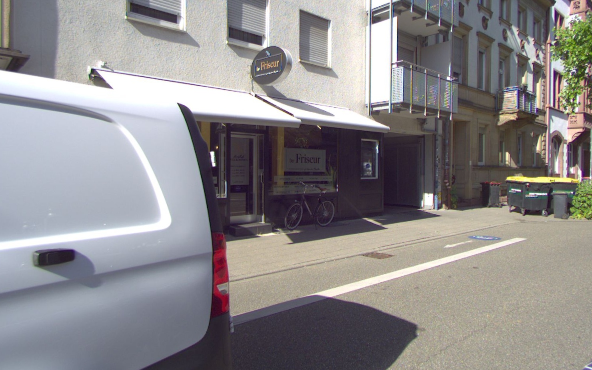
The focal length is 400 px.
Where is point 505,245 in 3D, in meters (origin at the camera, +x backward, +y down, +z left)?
(-8.63, 1.21, -4.43)

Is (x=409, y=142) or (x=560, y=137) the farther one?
(x=560, y=137)

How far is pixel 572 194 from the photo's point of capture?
1483 cm

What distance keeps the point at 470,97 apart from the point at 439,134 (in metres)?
3.20

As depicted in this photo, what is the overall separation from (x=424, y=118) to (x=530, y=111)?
7.63 meters

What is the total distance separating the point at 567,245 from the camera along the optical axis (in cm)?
864

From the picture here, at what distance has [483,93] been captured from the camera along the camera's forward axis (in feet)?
57.9

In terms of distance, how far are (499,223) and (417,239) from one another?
4.46 m

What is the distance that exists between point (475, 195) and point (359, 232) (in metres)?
9.42

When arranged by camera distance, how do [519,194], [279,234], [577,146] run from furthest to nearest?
[577,146] → [519,194] → [279,234]

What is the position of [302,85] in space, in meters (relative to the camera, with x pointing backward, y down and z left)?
(-10.38, -2.52, -0.18)

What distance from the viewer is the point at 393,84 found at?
1147 cm

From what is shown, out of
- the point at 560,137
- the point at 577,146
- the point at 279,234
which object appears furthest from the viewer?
the point at 577,146

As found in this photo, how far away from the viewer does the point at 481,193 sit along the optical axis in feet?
57.6

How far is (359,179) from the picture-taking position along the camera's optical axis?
39.5 ft

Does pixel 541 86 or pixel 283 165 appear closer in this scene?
pixel 283 165

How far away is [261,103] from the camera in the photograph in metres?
8.05

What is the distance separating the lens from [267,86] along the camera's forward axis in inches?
377

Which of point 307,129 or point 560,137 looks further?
point 560,137

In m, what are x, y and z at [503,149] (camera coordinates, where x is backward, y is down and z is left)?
(-20.19, -1.75, -10.33)

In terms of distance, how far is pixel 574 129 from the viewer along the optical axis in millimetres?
26389

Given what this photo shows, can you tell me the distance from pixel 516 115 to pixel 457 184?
5289 millimetres

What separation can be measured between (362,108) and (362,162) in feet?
5.21
